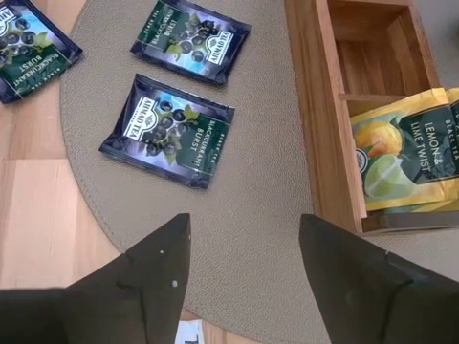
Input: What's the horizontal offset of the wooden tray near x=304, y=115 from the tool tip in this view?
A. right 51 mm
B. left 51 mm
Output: A.
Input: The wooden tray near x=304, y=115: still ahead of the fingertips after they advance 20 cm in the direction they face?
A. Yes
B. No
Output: B.
